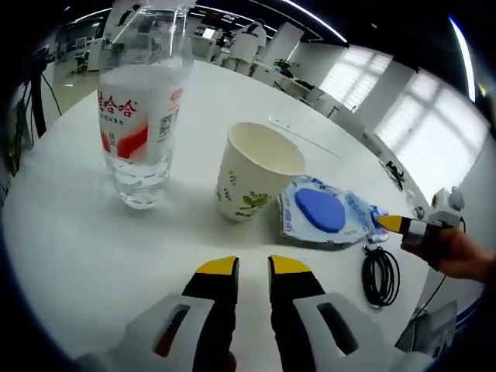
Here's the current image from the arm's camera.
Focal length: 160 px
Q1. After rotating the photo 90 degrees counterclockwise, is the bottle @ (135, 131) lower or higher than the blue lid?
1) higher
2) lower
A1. 2

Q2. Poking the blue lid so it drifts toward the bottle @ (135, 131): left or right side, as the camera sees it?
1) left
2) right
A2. 2

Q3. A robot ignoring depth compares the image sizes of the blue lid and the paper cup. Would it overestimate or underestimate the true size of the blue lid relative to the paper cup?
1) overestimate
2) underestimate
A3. 2

